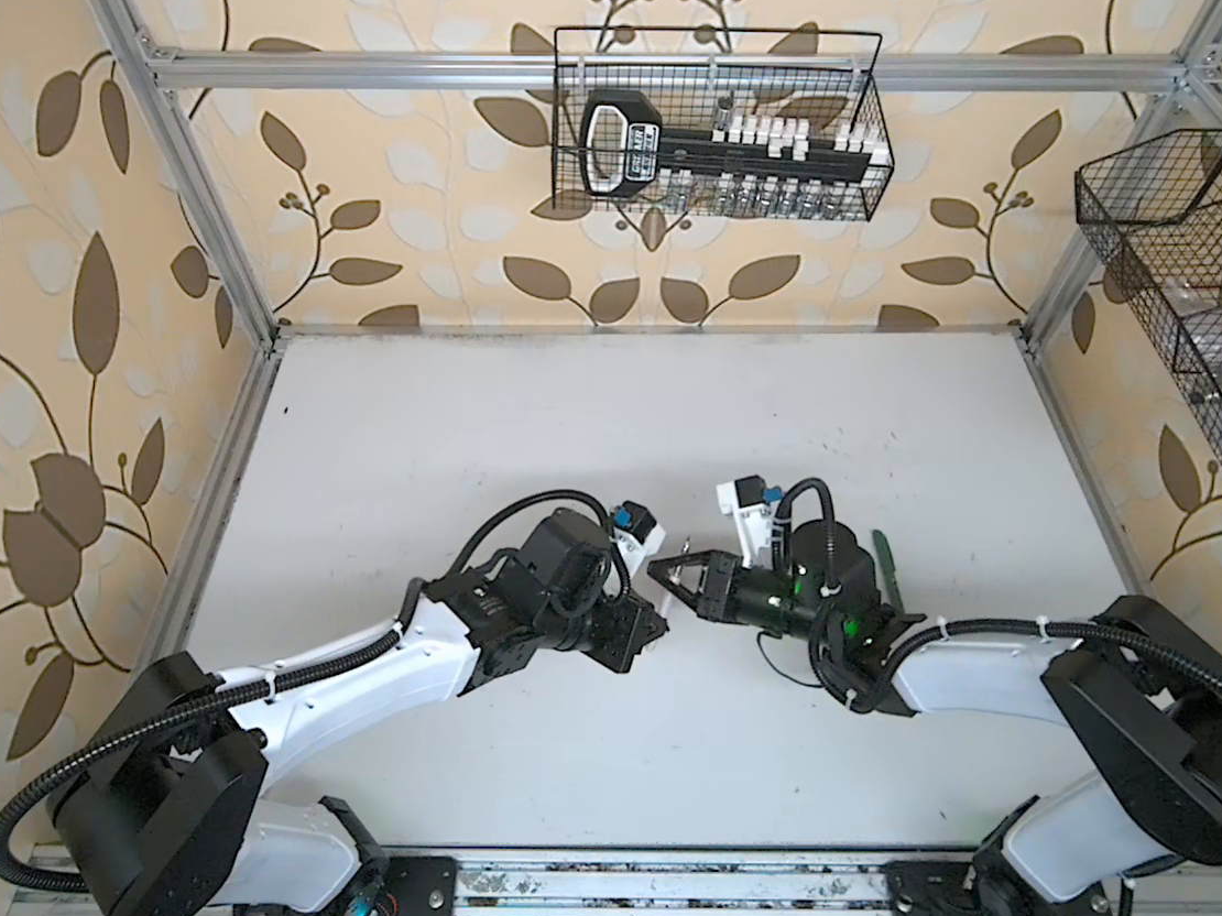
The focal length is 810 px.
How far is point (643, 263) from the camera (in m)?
1.16
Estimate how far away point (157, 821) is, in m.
0.42
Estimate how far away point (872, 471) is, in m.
1.07
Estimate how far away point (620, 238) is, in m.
1.13
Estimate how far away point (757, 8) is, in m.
0.89
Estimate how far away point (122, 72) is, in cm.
91.7
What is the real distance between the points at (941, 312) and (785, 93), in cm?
47.9
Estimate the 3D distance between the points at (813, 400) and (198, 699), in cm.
94.7
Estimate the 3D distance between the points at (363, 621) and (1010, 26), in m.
0.91
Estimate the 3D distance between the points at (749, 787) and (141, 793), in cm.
57.1
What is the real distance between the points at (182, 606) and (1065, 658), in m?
0.93
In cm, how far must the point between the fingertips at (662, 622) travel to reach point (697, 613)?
7.0
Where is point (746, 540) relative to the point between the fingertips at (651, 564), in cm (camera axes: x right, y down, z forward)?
9.0, -3.4, -5.6
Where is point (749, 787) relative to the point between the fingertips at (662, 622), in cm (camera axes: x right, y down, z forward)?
8.7, 16.5, -0.5
